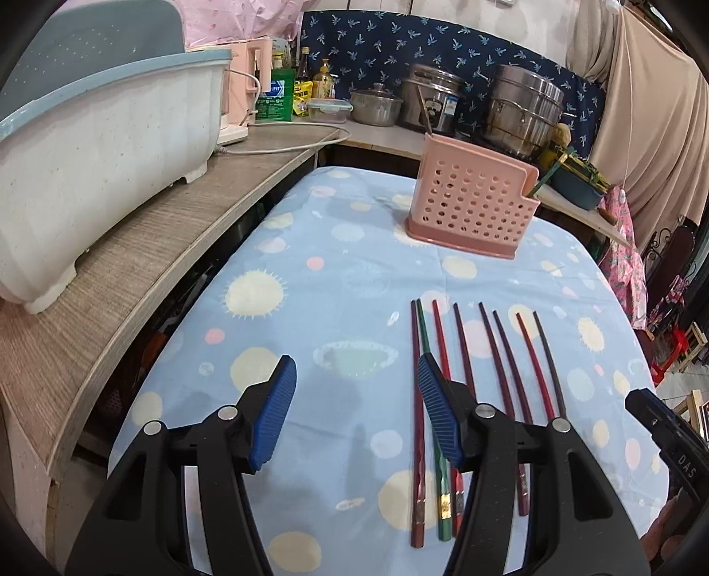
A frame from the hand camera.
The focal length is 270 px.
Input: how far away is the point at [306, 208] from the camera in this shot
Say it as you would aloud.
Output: Forty centimetres
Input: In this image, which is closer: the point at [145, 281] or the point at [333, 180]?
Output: The point at [145, 281]
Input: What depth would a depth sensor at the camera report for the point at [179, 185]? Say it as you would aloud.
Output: Thirty centimetres
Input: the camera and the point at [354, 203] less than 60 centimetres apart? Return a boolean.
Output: True
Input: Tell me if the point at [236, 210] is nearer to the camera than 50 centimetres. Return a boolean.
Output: True
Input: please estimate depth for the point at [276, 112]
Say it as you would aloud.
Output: Sixty-two centimetres
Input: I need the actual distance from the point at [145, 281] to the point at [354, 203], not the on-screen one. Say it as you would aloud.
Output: Thirty-four centimetres
